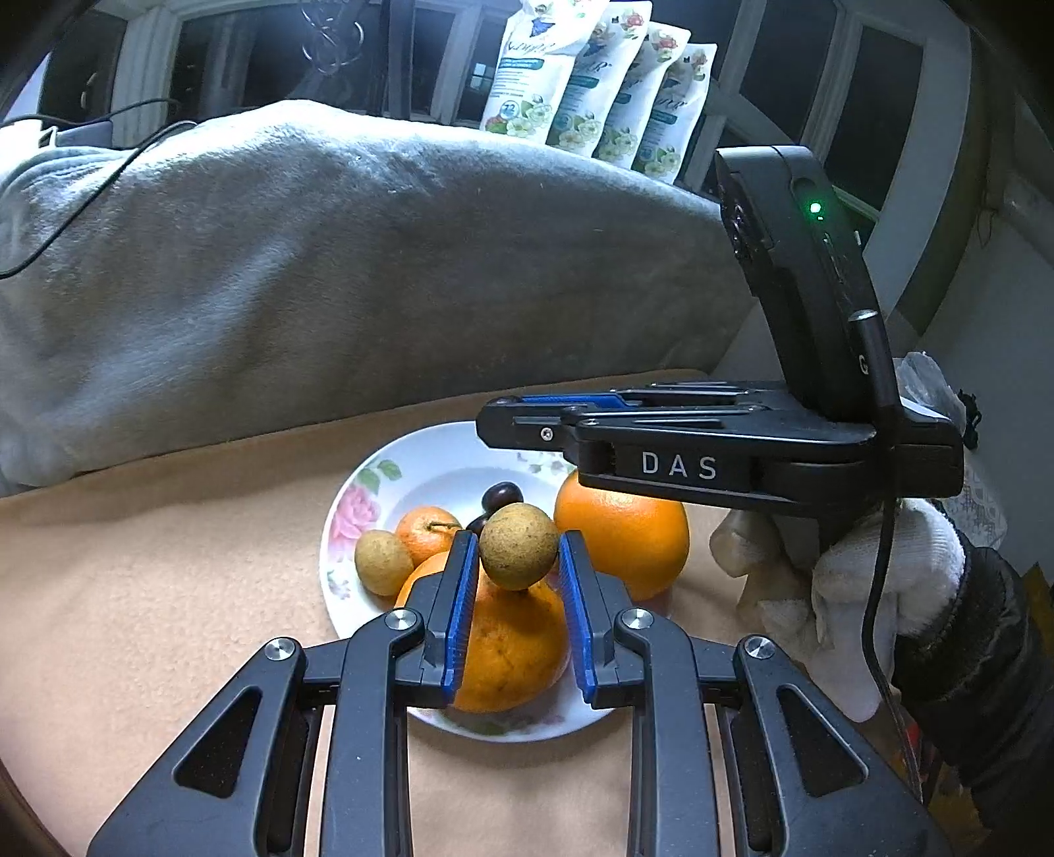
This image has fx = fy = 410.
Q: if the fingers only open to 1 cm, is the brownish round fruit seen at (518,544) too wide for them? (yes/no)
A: yes
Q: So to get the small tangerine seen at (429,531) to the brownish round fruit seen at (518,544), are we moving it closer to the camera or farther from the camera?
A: closer
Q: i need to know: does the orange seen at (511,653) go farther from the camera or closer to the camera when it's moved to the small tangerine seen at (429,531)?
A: farther
